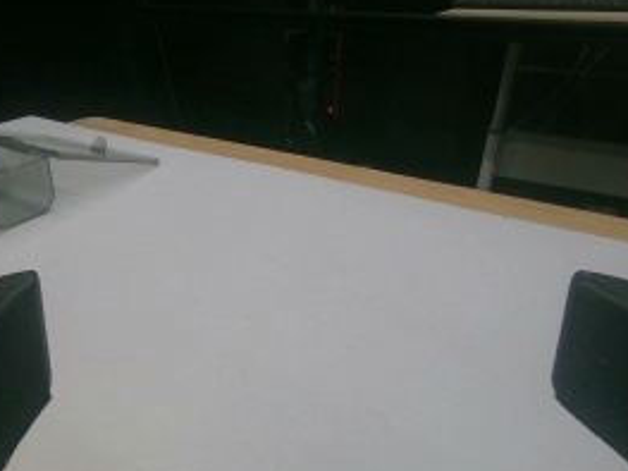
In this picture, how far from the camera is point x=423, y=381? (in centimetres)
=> I'd estimate 25.5 cm.
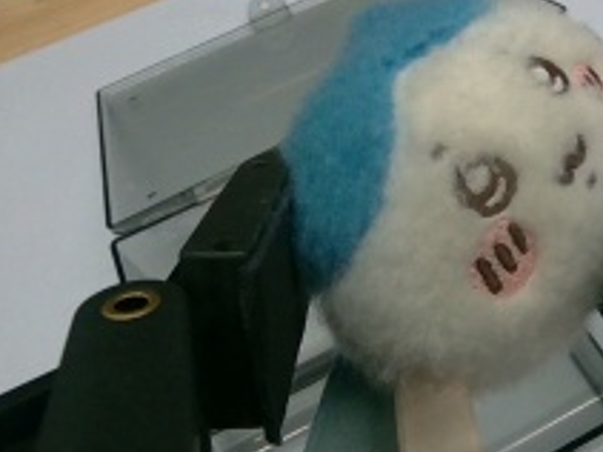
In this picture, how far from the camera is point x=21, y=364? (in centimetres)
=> I'd estimate 25.6 cm.
